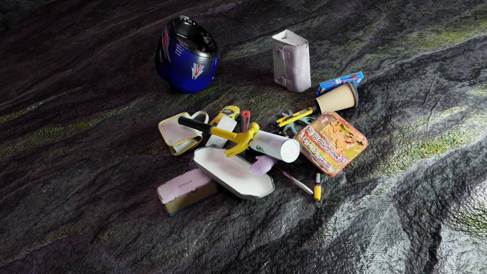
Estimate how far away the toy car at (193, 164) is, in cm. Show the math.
Opposite edges: (188, 168), (217, 144)
Real span across the line of sight ~ 11.9 cm
Span in pixels = sqrt((217 - 188)**2 + (168 - 144)**2) = 38 px
Focal length ~ 350 px
Distance = focal length * real span / span in pixels = 350 * 11.9 / 38 = 109.6 cm
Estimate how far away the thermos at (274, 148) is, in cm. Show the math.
Opposite edges: (253, 136), (299, 153)
Real span across the line of sight ~ 14.8 cm
Span in pixels = sqrt((299 - 253)**2 + (153 - 136)**2) = 49 px
Distance = focal length * real span / span in pixels = 350 * 14.8 / 49 = 105.7 cm
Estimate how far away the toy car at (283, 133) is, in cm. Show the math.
Opposite edges: (282, 131), (302, 162)
Real span across the line of sight ~ 12.0 cm
Span in pixels = sqrt((302 - 282)**2 + (162 - 131)**2) = 37 px
Distance = focal length * real span / span in pixels = 350 * 12.0 / 37 = 113.5 cm
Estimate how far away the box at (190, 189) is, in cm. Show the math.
Opposite edges: (163, 207), (215, 182)
Real span across the line of sight ~ 17.1 cm
Span in pixels = sqrt((215 - 163)**2 + (207 - 182)**2) = 58 px
Distance = focal length * real span / span in pixels = 350 * 17.1 / 58 = 103.2 cm
